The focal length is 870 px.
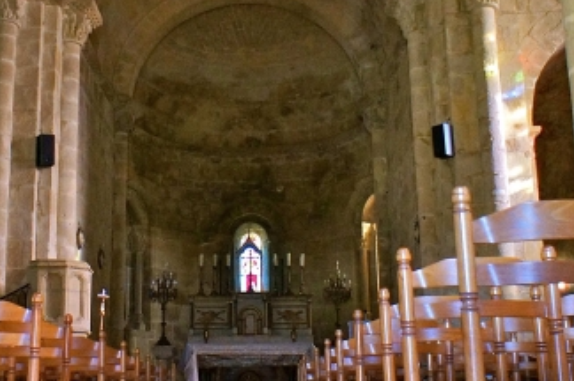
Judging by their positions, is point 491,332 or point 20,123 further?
point 20,123

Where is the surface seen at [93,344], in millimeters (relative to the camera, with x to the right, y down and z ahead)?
(-1120, 892, 4913)

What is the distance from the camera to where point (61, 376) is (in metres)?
4.22

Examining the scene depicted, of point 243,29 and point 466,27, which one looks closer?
point 466,27

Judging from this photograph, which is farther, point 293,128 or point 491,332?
point 293,128

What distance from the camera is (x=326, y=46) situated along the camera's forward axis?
63.7 ft

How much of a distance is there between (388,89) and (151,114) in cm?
584

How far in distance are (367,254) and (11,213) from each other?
30.8 feet

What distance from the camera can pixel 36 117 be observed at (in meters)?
11.4

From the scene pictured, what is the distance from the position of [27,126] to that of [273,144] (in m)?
9.27

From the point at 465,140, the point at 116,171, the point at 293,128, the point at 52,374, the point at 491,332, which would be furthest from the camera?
the point at 293,128

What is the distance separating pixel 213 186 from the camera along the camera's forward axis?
785 inches

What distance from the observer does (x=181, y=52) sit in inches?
757

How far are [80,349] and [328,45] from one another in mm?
15367

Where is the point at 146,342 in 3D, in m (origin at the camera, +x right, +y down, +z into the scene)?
(-2.80, 3.02, 16.99)

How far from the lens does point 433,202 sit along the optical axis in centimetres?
1188

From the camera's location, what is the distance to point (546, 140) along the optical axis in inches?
631

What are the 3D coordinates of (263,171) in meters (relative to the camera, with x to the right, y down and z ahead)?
(-0.58, -0.45, 20.10)

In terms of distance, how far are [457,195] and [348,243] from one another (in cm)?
1666

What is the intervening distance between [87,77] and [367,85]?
5363 millimetres

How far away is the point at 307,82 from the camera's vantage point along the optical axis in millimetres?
19808

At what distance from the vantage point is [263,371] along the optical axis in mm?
16136

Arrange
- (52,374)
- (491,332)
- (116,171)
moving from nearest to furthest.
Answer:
(491,332)
(52,374)
(116,171)
